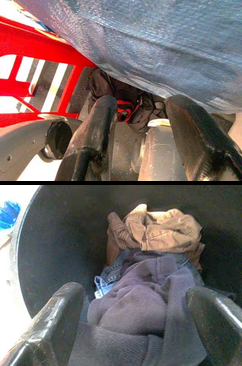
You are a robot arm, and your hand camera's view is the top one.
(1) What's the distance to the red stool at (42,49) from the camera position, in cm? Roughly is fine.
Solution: around 47 centimetres
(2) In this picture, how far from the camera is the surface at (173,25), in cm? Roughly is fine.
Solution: around 10 centimetres
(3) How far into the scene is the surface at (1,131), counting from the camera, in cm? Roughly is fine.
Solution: around 25 centimetres
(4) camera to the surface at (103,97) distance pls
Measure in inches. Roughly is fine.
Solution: around 4 inches
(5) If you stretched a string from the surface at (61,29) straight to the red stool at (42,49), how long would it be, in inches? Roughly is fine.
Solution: around 10 inches
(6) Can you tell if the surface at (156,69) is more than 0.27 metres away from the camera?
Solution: no
